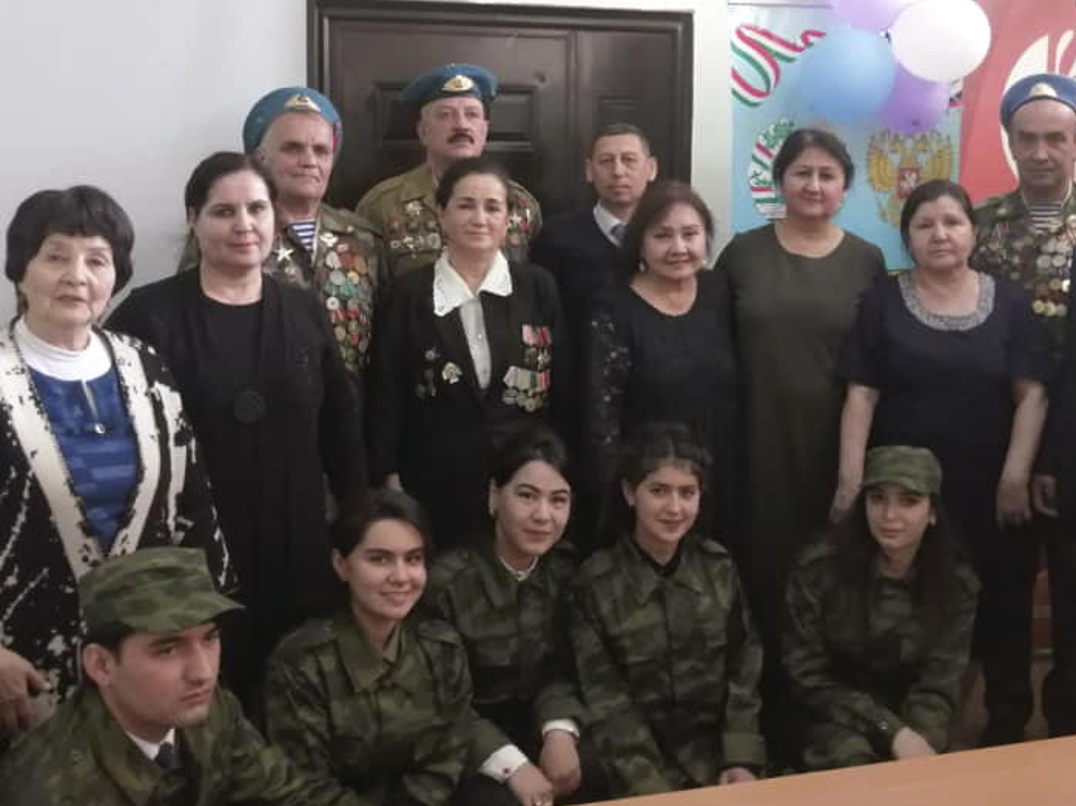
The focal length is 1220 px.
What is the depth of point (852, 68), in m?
3.512
